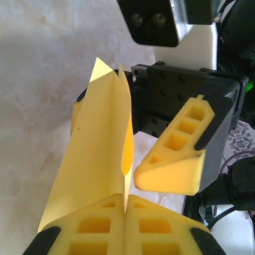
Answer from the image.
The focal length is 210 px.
distance from the spot at pixel (x=178, y=184) to the paper at (x=97, y=154):
1.8 inches
the paper at (x=97, y=154) depth (from camera):
4.4 inches
the spot at pixel (x=155, y=119) vs the spot at pixel (x=106, y=221) depth delta:
4.7 inches
the spot at pixel (x=178, y=184) or the spot at pixel (x=32, y=113) farther away:
the spot at pixel (x=32, y=113)
dist the spot at pixel (x=106, y=221) to the spot at pixel (x=182, y=211):
13.8 inches
measured distance the spot at pixel (x=155, y=119) to the spot at pixel (x=32, y=113):
4.4 inches
